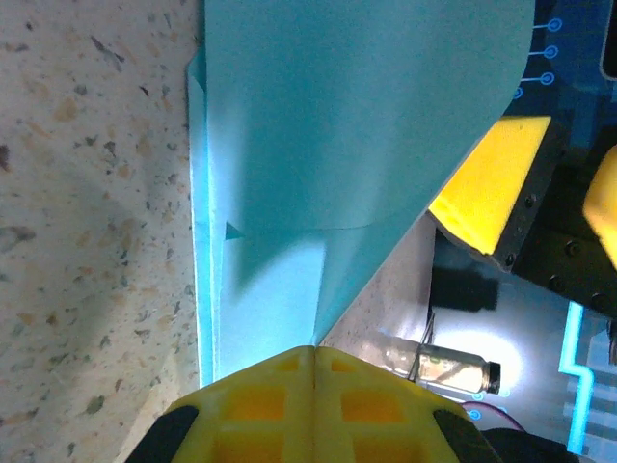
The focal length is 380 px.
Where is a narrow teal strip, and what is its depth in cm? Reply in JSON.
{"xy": [569, 367], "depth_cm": 57.6}
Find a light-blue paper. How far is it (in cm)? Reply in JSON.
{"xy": [335, 110], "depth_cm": 10.7}
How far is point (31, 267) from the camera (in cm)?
5.9
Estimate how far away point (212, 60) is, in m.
0.089
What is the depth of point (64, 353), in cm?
6.6
